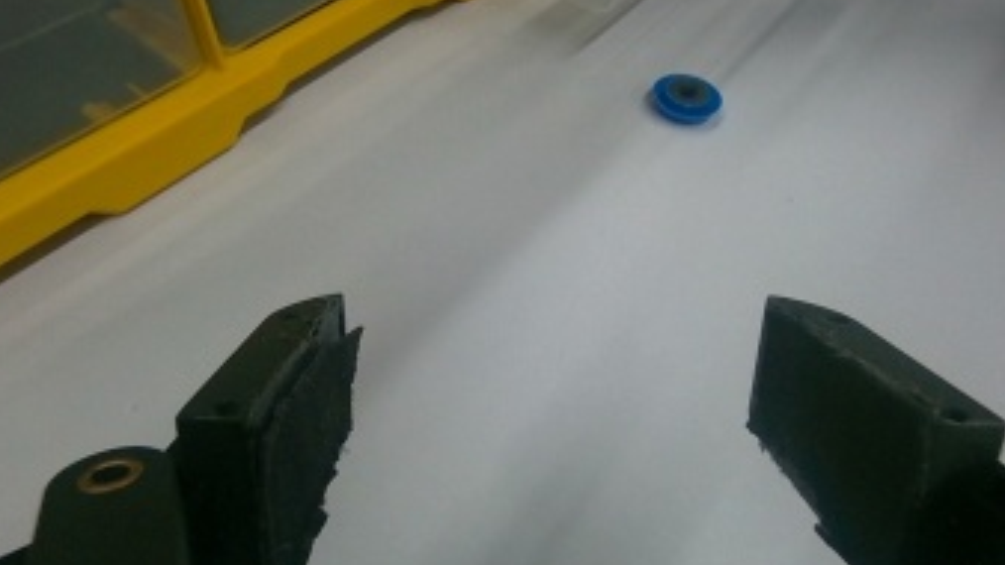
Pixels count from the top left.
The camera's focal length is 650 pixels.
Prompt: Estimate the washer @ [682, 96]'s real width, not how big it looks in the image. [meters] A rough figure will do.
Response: 0.03

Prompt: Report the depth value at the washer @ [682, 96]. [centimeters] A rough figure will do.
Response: 28

